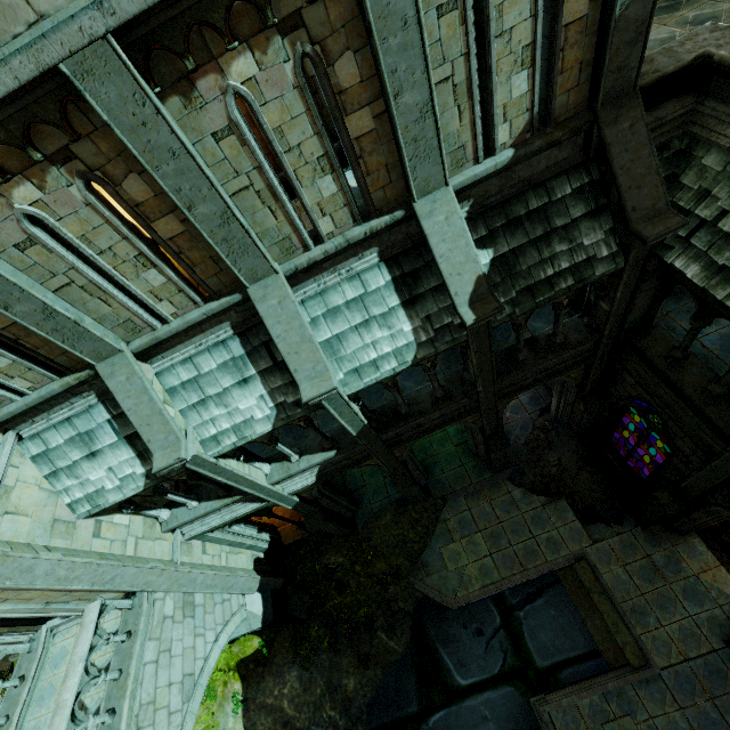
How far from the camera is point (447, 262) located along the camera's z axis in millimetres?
6305

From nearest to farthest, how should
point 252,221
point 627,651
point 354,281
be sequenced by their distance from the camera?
1. point 252,221
2. point 354,281
3. point 627,651

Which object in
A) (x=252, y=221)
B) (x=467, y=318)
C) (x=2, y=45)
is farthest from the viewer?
(x=467, y=318)

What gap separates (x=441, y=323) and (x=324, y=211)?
118 inches

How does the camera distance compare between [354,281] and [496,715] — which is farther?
[496,715]

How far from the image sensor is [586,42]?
17.2 ft

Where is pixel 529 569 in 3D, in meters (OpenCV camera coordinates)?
(5.44, 6.76, 12.05)

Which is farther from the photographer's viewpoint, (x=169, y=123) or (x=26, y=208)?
(x=26, y=208)

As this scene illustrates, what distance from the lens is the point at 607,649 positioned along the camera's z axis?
420 inches

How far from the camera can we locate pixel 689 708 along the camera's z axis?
9477mm

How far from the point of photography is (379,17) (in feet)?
13.7

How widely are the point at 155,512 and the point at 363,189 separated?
31.8 feet

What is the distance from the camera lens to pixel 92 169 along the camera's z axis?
4.69m

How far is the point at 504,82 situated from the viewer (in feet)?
17.5

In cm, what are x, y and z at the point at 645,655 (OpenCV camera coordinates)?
(785, 814, 1023)

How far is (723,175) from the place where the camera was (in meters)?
5.96

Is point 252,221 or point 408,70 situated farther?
point 252,221

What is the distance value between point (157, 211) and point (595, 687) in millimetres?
15491

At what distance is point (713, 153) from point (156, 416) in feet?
35.3

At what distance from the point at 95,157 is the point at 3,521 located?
22.7 feet

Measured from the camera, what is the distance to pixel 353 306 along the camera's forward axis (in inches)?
279

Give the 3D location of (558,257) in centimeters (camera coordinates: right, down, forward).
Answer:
(365, -204, 690)

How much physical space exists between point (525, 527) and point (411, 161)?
487 inches
